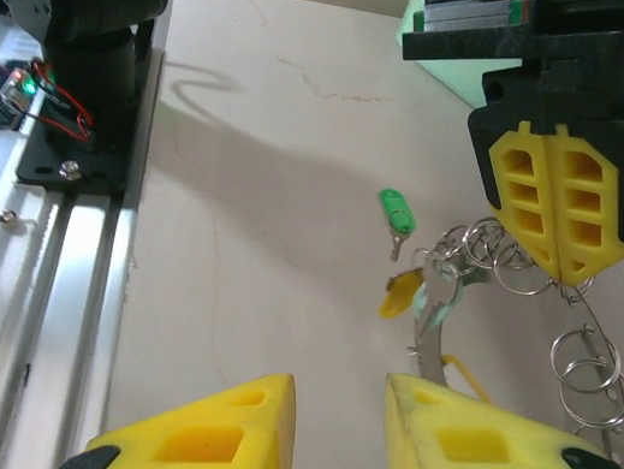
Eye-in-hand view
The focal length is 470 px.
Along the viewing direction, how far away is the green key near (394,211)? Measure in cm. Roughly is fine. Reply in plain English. The green key near (394,211) sits about 38 cm away.
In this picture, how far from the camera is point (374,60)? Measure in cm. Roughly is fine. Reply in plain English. I'd estimate 54 cm.
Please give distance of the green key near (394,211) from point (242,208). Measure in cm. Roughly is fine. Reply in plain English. About 12 cm.
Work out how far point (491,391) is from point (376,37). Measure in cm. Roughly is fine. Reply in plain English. Looks like 44 cm.
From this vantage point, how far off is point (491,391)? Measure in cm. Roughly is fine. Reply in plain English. It's about 31 cm away.
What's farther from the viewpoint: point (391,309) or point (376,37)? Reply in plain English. Point (376,37) is further away.
